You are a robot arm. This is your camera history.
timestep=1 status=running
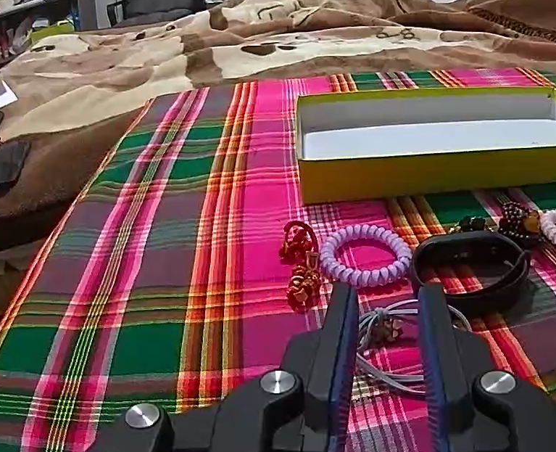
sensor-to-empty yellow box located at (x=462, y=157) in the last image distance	286 millimeters
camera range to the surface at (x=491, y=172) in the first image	293 millimeters
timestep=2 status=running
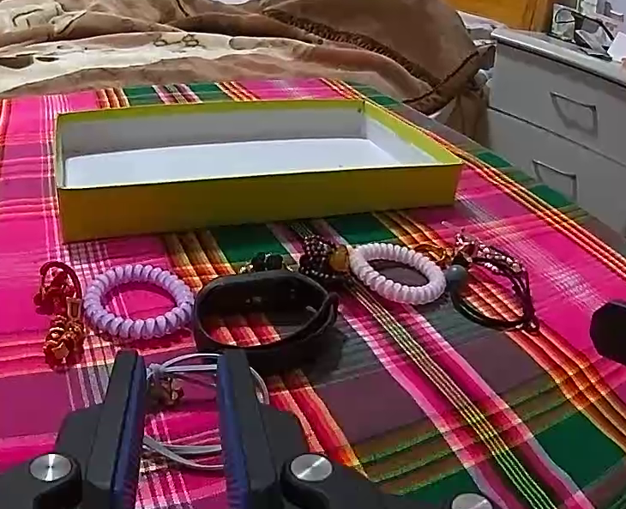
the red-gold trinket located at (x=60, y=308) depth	223 millimeters
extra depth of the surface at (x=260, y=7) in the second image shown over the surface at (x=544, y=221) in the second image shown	927 millimeters
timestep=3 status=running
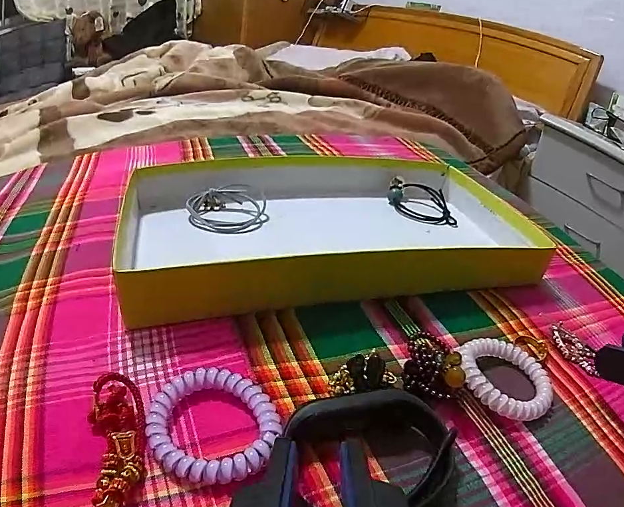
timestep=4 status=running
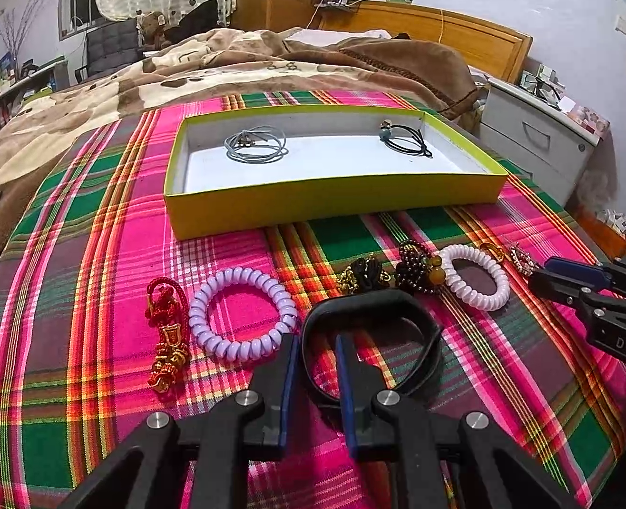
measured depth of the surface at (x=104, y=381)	104 millimeters
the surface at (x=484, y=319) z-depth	146 millimeters
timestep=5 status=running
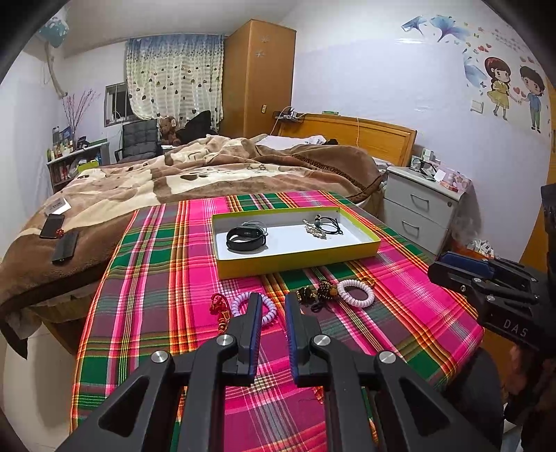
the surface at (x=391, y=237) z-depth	428 millimeters
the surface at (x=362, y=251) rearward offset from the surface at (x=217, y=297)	97 millimeters
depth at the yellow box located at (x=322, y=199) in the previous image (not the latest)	183 millimeters
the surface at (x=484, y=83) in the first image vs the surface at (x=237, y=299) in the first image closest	the surface at (x=237, y=299) in the first image
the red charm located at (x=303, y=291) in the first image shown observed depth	228 millimeters
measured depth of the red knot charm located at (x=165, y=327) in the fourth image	119 millimeters
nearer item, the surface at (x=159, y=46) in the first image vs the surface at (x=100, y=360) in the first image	the surface at (x=100, y=360) in the first image
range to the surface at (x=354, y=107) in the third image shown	1010 millimeters
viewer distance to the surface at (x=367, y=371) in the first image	183 millimeters
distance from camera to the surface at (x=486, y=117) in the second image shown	1064 millimeters
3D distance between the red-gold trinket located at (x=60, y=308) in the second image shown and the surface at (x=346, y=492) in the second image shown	192 millimeters
